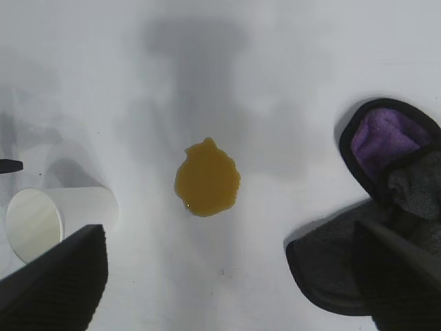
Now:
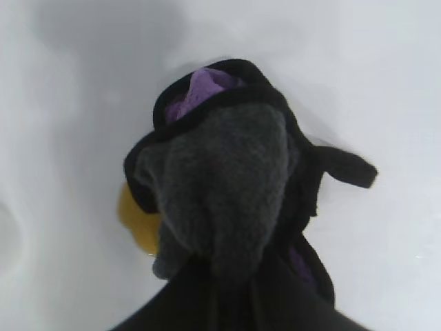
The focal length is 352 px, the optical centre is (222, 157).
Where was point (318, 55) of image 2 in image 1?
[277, 79]
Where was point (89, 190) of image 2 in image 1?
[145, 177]
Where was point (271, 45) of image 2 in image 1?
[248, 75]
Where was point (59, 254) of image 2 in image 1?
[130, 219]
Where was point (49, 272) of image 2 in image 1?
[125, 231]
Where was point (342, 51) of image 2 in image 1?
[291, 74]
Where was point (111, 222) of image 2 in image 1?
[159, 197]
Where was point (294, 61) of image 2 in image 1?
[262, 84]
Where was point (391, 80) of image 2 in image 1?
[324, 90]
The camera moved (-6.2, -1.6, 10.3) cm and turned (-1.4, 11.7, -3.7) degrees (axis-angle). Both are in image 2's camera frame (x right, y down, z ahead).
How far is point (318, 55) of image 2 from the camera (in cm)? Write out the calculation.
In image 1: (277, 79)
Lens distortion: small
Corrected for the turn = (277, 79) rotated by (1.4, -11.7, 3.7) degrees = (210, 72)
Parallax in x = 210 - 318 = -108 px
Pixels from centre = 210 - 222 = -12 px
Depth = (focal length · move right - pixels from centre · move ahead) / parallax = (352 · (-6.2) - (-12) · 10.3) / (-108) = (-2182.4 - (-123.6)) / (-108) = -2058.8 / (-108) = 19.1 cm
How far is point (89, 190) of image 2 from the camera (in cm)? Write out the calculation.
In image 1: (145, 177)
Lens distortion: small
Corrected for the turn = (145, 177) rotated by (1.4, -11.7, 3.7) degrees = (64, 162)
Parallax in y = 162 - 190 = -28 px
Pixels from centre = 162 - 157 = 5 px
Depth = (focal length · move down - pixels from centre · move ahead) / parallax = (352 · (-1.6) - 5 · 10.3) / (-28) = (-563.2 - 51.5) / (-28) = -614.7 / (-28) = 22.0 cm
